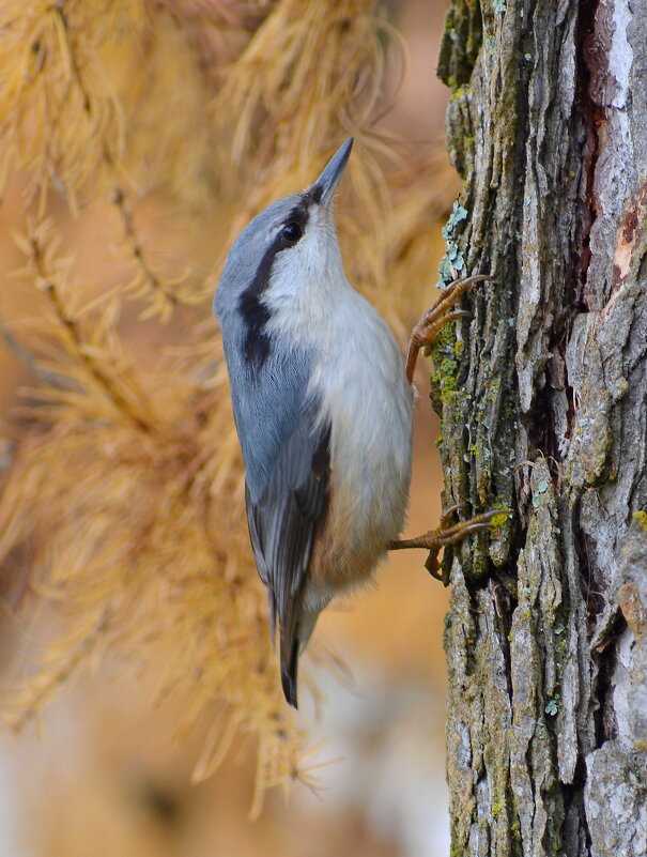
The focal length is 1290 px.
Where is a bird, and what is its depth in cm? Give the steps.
Location: (317, 411)
Edges: (295, 706), (334, 154)
Apparent size = sqrt((334 - 295)^2 + (706 - 154)^2) = 553 px
True size ≈ 12.8 cm
Depth = focal length * true size / apparent size = 1290 * 12.8 / 553 = 29.9 cm
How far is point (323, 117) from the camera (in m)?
0.30
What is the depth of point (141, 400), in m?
0.30
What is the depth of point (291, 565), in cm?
30.4
